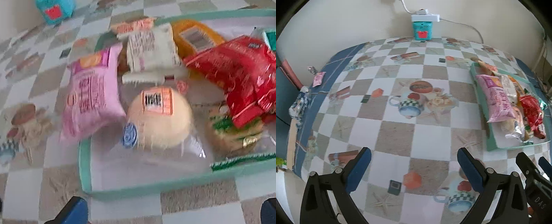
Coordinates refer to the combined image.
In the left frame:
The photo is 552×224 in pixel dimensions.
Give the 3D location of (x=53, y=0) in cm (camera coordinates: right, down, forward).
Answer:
(-21.1, -26.9, 42.3)

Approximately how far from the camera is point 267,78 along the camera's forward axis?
14.2 centimetres

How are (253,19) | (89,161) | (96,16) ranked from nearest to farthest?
(89,161) → (253,19) → (96,16)

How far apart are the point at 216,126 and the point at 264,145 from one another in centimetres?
4.6

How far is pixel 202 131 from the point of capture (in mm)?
189

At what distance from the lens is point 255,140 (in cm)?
14.9

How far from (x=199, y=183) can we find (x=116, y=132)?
0.10 metres

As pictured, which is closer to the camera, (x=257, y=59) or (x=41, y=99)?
(x=257, y=59)

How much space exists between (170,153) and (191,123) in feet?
0.10

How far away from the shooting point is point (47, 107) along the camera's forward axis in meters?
0.28

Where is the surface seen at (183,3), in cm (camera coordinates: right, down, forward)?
(8.1, -21.9, 36.8)

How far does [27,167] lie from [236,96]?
0.803 ft

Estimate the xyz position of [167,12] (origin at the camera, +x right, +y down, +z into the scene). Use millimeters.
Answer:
(47, -185, 353)

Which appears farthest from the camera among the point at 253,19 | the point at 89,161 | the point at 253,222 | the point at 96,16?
the point at 96,16

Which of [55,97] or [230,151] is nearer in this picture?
[230,151]

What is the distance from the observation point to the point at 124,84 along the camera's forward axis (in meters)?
0.20

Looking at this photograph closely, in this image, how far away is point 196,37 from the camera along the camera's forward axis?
0.21 meters

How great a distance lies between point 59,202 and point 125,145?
105mm

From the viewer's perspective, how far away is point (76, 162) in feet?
0.70

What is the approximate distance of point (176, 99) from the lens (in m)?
0.17

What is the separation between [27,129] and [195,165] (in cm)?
22.9

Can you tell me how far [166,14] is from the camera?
348mm
